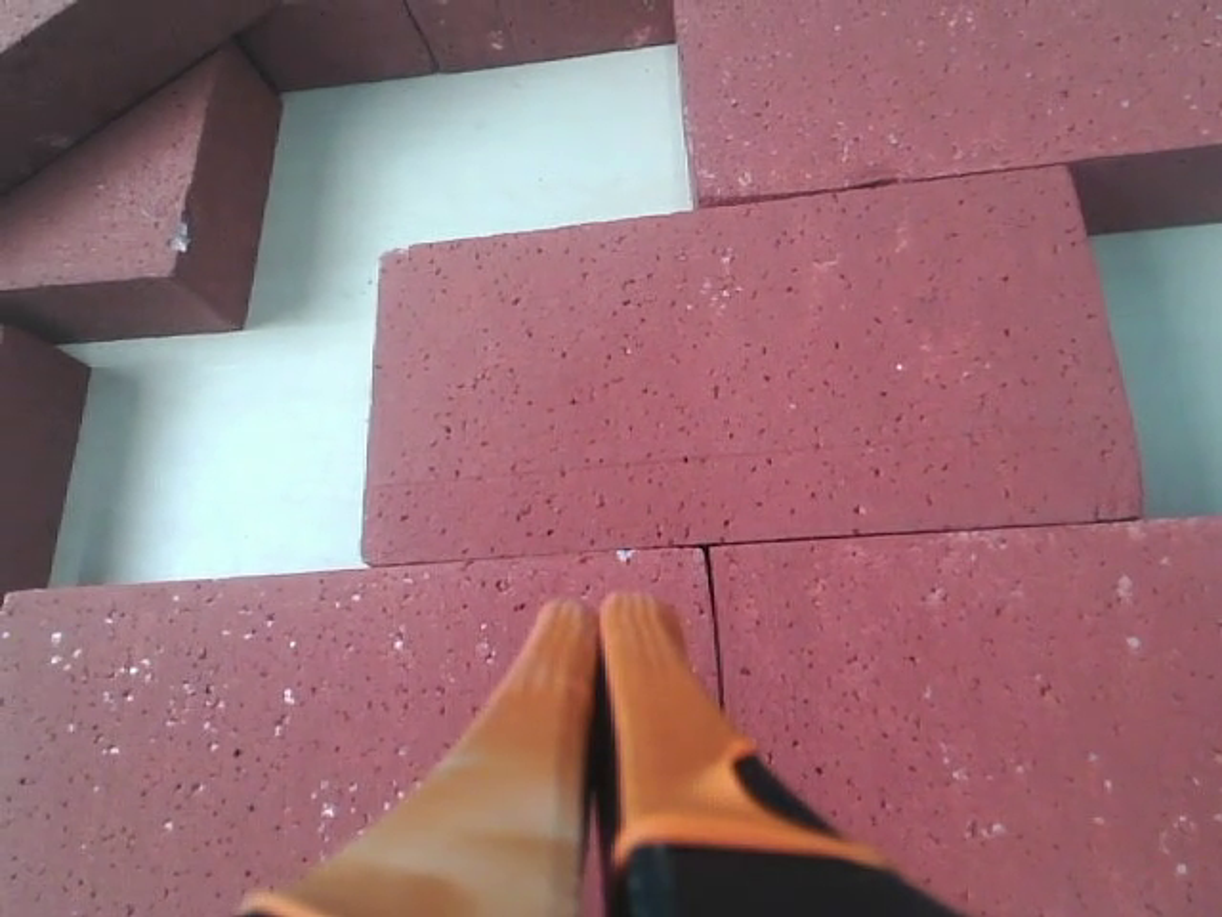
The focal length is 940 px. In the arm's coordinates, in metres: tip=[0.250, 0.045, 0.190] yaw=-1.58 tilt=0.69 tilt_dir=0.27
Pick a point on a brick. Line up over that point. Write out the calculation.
Brick: pixel (884, 358)
Spot straight below the gripper: (719, 696)
Offset right in the image ≈ 0.053 m
Offset up in the image ≈ 0.102 m
Image right, in the arm's axes = (cos(yaw), sin(yaw)) = (cos(-1.58), sin(-1.58)) = (-0.009, -1.000)
Image up, in the arm's axes = (-sin(yaw), cos(yaw)) = (1.000, -0.009)
Move = offset right * image right + offset up * image up = 0.053 * (-0.009, -1.000) + 0.102 * (1.000, -0.009) = (0.102, -0.054) m
Target = tip + move = (0.250, 0.045) + (0.102, -0.054) = (0.352, -0.009) m
Distance to move = sqrt(0.102^2 + (-0.054)^2) = 0.115 m
Lined up before moving (within 0.02 m)? 0.115 >= 0.02, so no
